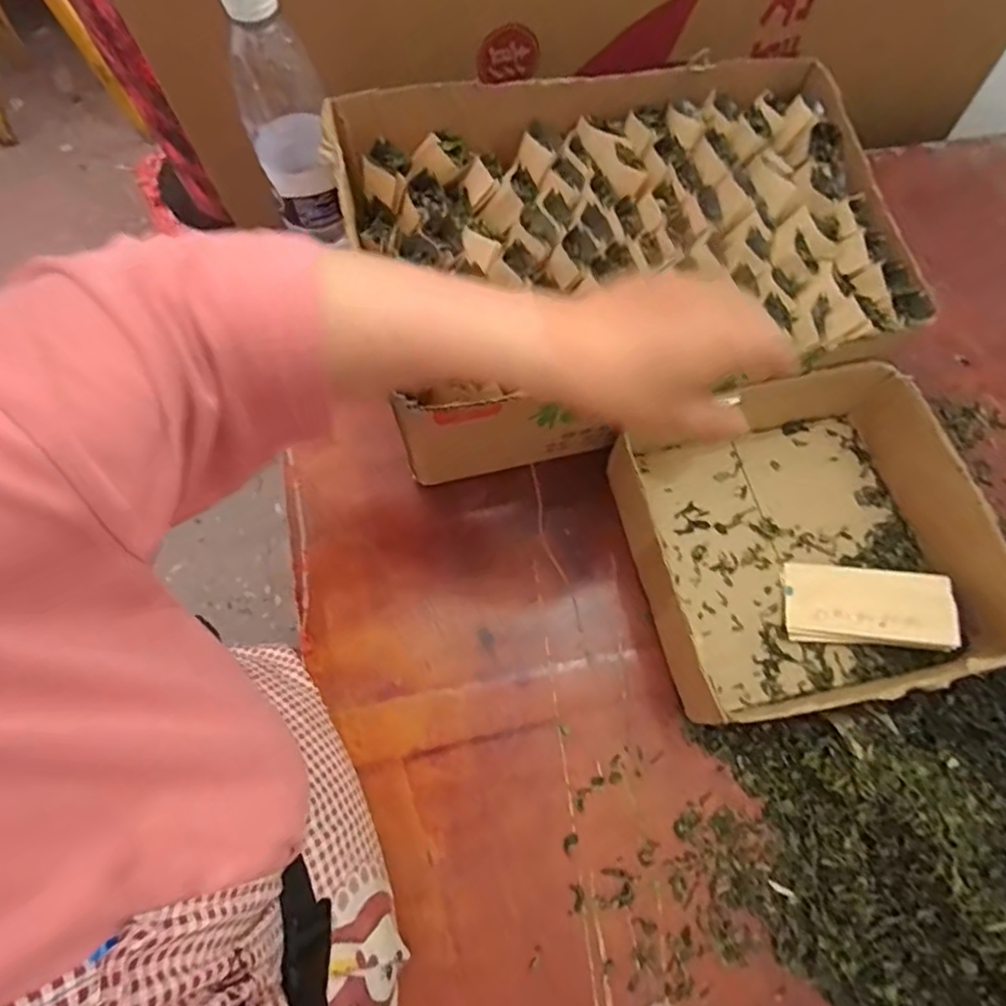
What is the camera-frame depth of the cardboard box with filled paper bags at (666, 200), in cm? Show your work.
Opposite edges: (393, 403), (920, 268)
Real size parallel to the image plane ≈ 43.5 cm
Apparent size = sqrt((920 - 393)^2 + (403 - 268)^2) = 544 px
Focal length ≈ 620 px
Depth = focal length * real size / apparent size = 620 * 43.5 / 544 = 49.6 cm
